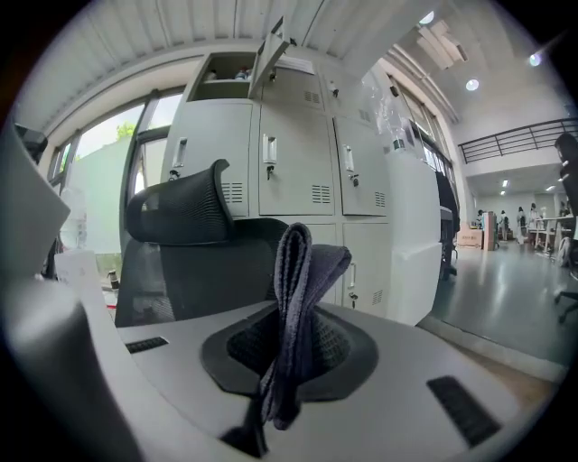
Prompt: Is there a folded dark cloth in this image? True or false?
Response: True.

